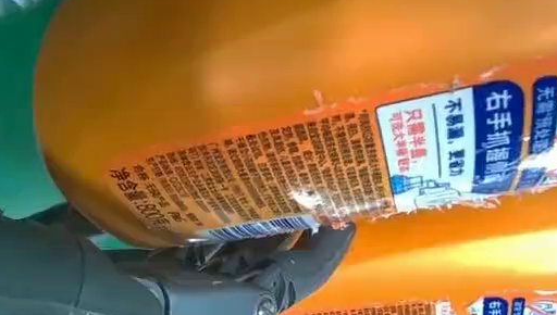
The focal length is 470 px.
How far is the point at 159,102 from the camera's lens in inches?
4.06

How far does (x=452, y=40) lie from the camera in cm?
9.4

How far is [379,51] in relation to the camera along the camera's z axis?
95 millimetres

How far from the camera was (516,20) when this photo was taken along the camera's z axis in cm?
9.1

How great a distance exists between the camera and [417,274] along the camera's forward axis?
0.580ft

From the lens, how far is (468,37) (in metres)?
0.093

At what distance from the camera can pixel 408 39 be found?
9.4 cm

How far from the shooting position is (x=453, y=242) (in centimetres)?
17.2
